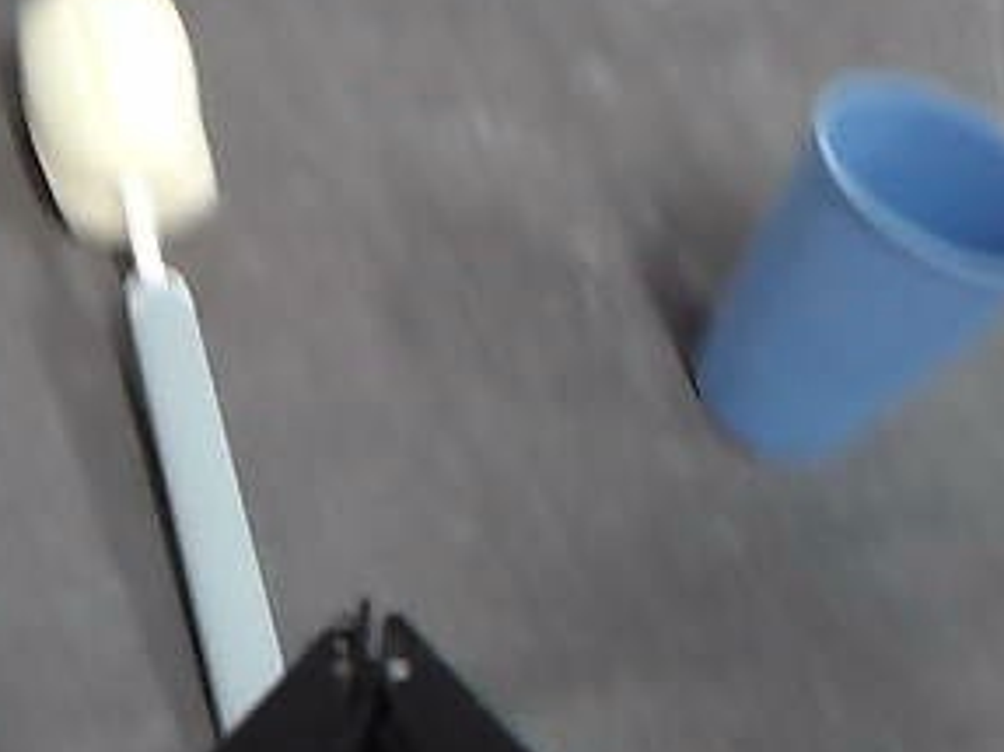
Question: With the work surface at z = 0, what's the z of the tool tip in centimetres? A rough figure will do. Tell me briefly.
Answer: I'd estimate 24 cm.

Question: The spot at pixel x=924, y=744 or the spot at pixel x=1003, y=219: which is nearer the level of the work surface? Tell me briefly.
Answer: It's the spot at pixel x=924, y=744.

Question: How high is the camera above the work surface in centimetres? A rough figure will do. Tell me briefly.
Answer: It's 35 cm up.

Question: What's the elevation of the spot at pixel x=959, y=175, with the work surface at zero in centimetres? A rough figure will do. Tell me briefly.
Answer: Its height is 10 cm.

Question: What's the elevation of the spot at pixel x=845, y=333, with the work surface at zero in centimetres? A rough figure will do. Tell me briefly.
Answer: Its height is 7 cm.

